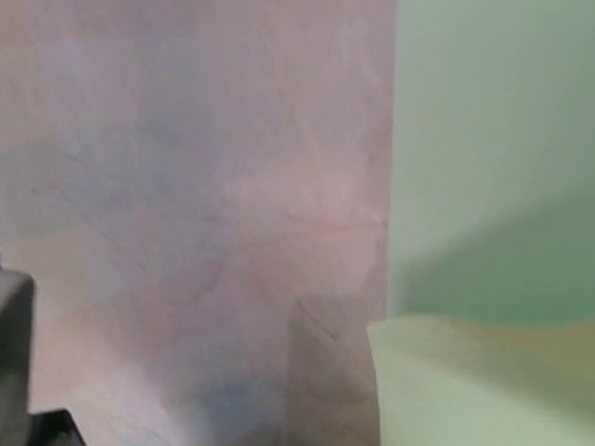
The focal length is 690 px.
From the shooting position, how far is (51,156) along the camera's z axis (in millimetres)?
243

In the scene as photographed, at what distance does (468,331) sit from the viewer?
0.116 m

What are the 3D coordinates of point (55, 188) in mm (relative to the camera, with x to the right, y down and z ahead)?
(-84, -12, 249)

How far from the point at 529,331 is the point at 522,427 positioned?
17 mm

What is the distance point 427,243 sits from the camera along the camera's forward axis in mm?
119

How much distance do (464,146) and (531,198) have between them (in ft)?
0.046

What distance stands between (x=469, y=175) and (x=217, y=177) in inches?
2.91

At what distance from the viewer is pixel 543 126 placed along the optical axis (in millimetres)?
95

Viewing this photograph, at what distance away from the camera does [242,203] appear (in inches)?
6.32

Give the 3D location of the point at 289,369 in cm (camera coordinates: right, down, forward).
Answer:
(-0.2, 3.5, 16.5)

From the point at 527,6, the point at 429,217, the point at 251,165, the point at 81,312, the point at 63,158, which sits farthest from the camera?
the point at 81,312

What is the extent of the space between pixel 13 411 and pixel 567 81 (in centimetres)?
11.3

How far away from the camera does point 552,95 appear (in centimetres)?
9.3

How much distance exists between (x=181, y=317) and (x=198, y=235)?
1.29 inches

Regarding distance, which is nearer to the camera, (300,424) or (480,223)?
(480,223)

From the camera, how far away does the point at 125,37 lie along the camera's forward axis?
0.181 m

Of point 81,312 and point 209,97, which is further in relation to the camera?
point 81,312

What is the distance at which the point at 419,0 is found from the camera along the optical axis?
0.350 ft

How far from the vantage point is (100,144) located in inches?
8.29

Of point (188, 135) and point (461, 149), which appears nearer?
point (461, 149)

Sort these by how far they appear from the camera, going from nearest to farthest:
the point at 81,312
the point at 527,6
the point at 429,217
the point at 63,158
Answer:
the point at 527,6, the point at 429,217, the point at 63,158, the point at 81,312

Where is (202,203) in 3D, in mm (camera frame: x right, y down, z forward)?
(-23, -5, 175)

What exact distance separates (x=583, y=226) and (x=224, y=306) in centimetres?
10.7
